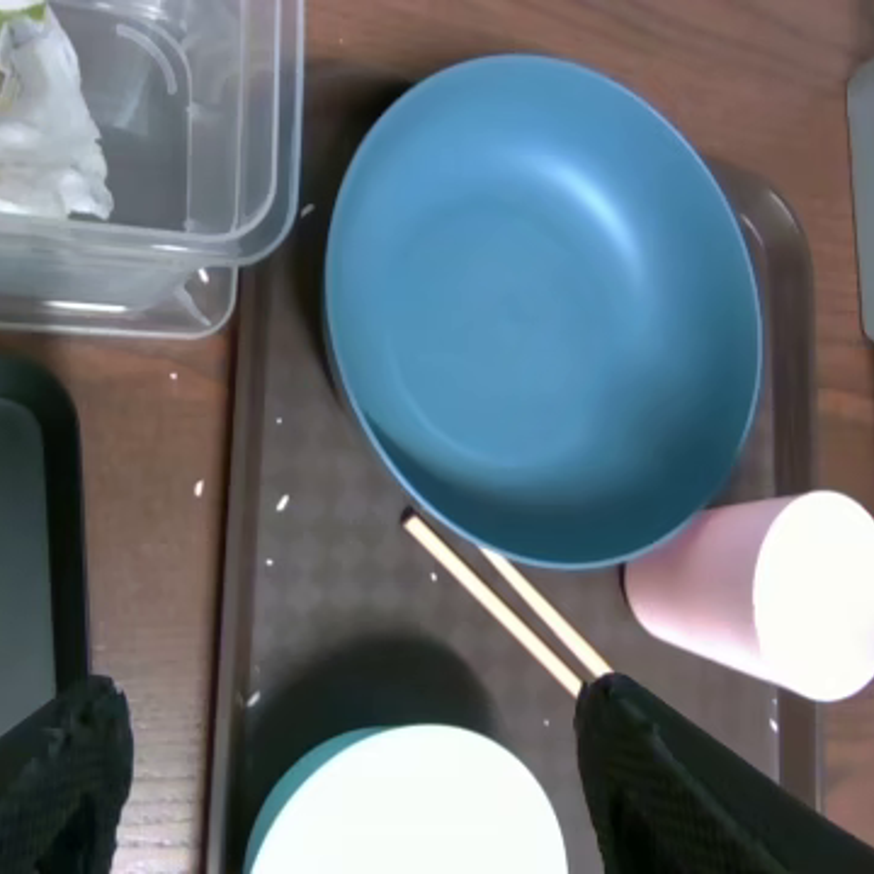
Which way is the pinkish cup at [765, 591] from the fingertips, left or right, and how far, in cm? right: 15.2 centimetres
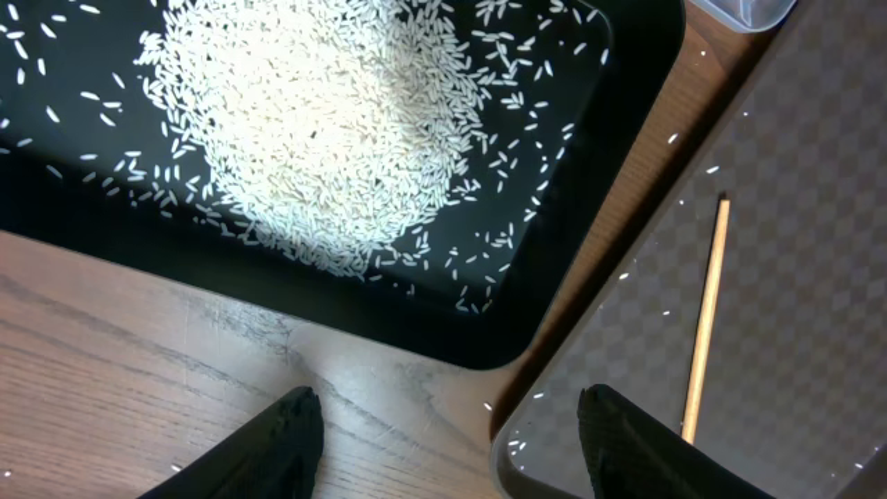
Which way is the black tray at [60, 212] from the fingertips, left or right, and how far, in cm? left: 16.9 centimetres
